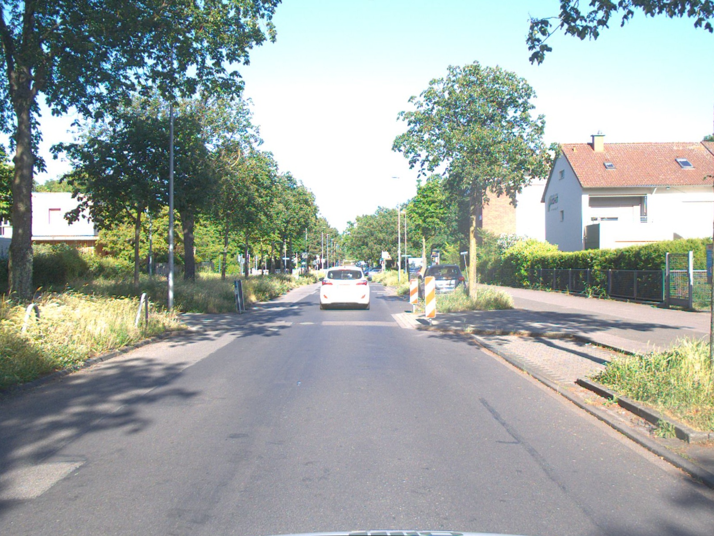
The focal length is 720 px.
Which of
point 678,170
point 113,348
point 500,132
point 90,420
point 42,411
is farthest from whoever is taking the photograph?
point 678,170

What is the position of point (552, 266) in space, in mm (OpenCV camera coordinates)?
(9649, -60, 35479)

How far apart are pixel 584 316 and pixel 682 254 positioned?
545 centimetres

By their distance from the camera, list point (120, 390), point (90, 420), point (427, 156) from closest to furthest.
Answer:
point (90, 420)
point (120, 390)
point (427, 156)

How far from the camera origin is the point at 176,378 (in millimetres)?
10132

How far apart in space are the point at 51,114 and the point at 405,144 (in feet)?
40.1

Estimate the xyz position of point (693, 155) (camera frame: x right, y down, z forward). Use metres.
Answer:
(22.28, -7.11, 47.29)

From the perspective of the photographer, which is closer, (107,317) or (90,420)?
(90,420)

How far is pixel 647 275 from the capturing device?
23956 mm

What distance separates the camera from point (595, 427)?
23.3 feet

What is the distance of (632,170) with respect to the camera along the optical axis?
45595 millimetres

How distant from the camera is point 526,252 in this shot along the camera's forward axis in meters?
40.0

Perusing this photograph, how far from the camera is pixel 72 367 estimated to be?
1117cm

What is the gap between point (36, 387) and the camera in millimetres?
9735

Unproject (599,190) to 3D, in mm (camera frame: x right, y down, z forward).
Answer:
(15151, -4578, 44760)

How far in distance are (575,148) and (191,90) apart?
3679 cm

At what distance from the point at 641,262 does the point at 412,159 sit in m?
8.66

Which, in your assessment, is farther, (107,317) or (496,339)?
(496,339)

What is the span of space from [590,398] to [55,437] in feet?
19.2

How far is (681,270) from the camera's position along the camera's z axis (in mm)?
22405

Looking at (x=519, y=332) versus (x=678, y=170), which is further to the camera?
(x=678, y=170)

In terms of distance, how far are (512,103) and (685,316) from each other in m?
9.41

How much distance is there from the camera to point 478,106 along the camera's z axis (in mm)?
25547
